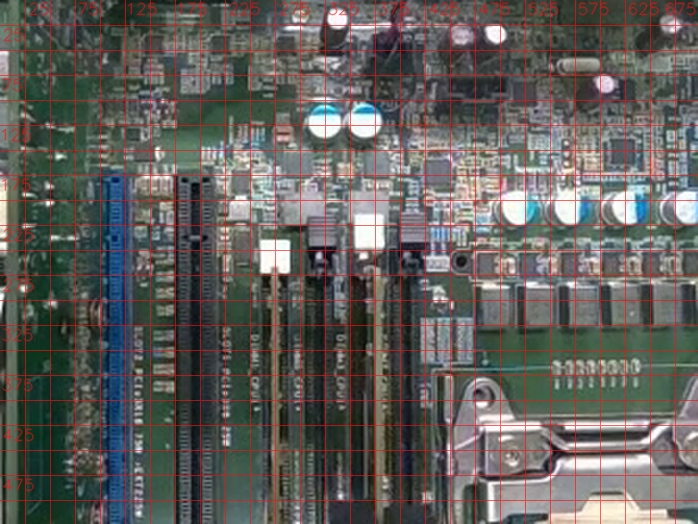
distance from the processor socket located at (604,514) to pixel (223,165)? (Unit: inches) 4.8
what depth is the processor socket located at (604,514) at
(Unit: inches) 7.8
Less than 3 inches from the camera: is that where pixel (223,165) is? no
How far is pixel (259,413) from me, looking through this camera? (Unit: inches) 7.8
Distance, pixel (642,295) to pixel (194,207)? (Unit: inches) 4.3
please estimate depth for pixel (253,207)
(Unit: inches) 7.8
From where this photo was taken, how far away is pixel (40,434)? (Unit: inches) 5.4
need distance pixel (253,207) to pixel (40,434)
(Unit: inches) 3.1
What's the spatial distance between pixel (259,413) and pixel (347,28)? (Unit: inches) 3.6
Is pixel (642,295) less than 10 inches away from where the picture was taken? yes
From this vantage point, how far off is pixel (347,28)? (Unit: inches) 7.5
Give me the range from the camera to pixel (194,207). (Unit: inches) 7.5
